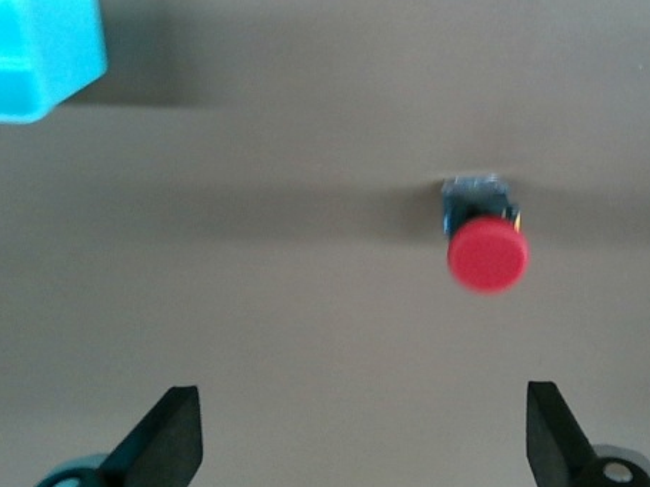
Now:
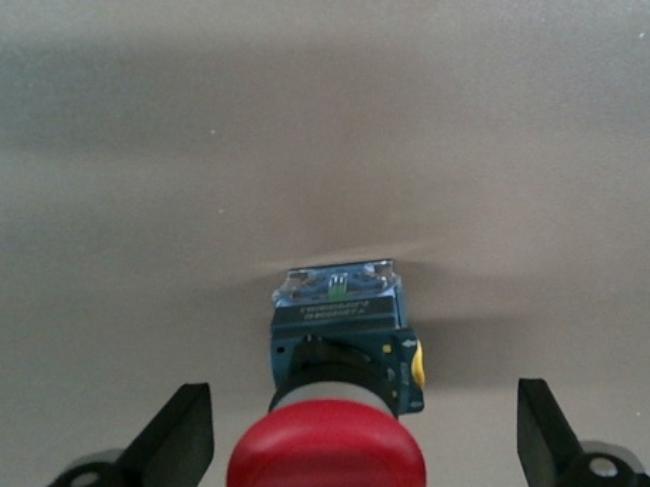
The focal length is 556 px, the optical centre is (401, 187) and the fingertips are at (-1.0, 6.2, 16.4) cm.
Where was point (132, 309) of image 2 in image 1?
[359, 193]
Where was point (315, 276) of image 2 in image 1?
[461, 182]
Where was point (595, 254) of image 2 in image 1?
[607, 180]
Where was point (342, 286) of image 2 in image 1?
[478, 186]
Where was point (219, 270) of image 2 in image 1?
[408, 175]
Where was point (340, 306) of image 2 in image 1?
[479, 194]
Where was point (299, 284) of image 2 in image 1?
[453, 185]
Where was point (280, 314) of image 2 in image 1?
[449, 197]
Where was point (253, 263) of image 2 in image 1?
[427, 172]
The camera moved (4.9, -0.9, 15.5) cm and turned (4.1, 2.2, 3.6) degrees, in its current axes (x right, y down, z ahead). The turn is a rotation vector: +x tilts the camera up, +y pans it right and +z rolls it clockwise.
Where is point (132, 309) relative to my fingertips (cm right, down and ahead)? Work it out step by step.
Same point in image 1: (359, 193)
Lens distortion: small
Without the rotation = (359, 193) rotated by (-4.1, -2.2, -3.6) degrees = (339, 236)
Parallax in x = 339 - 132 = 207 px
Pixels from centre = 339 - 401 = -62 px
Depth = (focal length × move right - pixels from centre × move ahead) / parallax = (556 × 4.9 - (-62) × 15.5) / 207 = (2724.4 - (-961)) / 207 = 3685.4 / 207 = 17.8 cm
Right of the camera = (x - centre x) × depth / focal length = (132 - 401) × 17.8 / 556 = -8.6 cm
Down from the camera = (y - centre y) × depth / focal length = (309 - 187) × 17.8 / 556 = 3.9 cm
Offset = (right, down, depth) - fingertips = (-8.6, 3.9, 17.8) - (-1.0, 6.2, 16.4) = (-7.6, -2.3, 1.4) cm
Between the fingers? no
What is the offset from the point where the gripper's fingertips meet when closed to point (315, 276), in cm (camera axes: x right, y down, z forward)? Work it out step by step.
Same point in image 1: (461, 182)
Lens distortion: small
Without the rotation = (461, 182) rotated by (-4.1, -2.2, -3.6) degrees = (440, 219)
Parallax in x = 440 - 315 = 125 px
Pixels from centre = 440 - 401 = 39 px
Depth = (focal length × move right - pixels from centre × move ahead) / parallax = (556 × 4.9 - 39 × 15.5) / 125 = (2724.4 - 604.5) / 125 = 2119.9 / 125 = 17.0 cm
Right of the camera = (x - centre x) × depth / focal length = (315 - 401) × 17.0 / 556 = -2.6 cm
Down from the camera = (y - centre y) × depth / focal length = (276 - 187) × 17.0 / 556 = 2.7 cm
Offset = (right, down, depth) - fingertips = (-2.6, 2.7, 17.0) - (-1.0, 6.2, 16.4) = (-1.6, -3.5, 0.6) cm
Between the fingers? no
